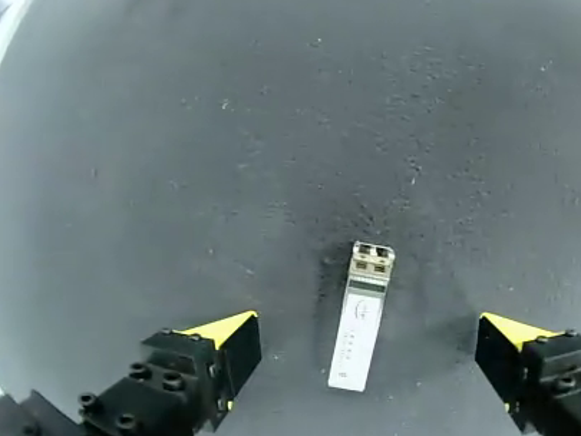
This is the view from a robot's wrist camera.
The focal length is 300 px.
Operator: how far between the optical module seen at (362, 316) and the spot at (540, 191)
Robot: 86 mm
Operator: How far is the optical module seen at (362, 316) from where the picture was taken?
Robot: 96 mm
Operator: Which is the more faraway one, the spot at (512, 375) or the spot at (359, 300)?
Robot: the spot at (359, 300)
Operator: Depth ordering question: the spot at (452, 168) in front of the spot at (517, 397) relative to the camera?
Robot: nope
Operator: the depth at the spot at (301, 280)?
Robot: 108 mm
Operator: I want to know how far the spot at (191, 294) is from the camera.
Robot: 117 mm
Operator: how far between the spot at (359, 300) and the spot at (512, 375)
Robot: 56 mm
